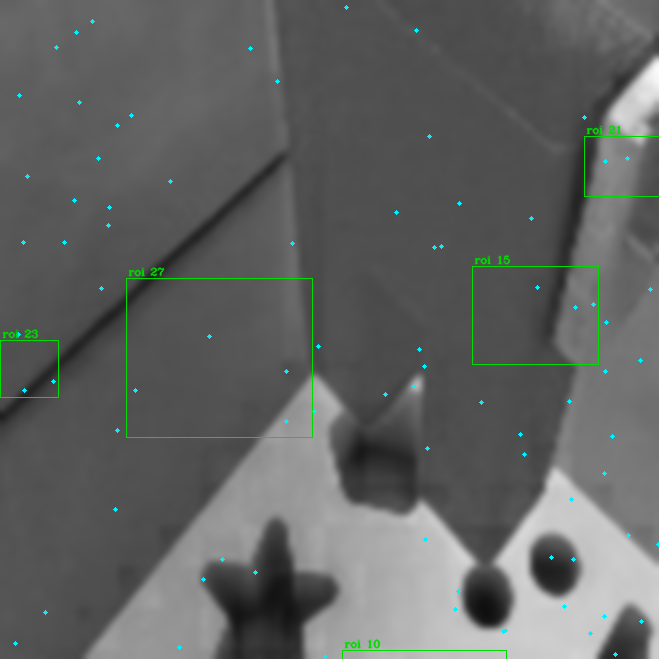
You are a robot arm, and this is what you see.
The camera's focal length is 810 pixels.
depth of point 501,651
324 millimetres
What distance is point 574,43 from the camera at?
121 millimetres
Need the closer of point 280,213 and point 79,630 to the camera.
point 79,630
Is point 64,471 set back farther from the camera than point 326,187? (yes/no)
yes
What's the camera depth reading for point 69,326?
440 millimetres
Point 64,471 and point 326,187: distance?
291 millimetres
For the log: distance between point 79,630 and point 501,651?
194 millimetres
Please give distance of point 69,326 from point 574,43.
365 millimetres
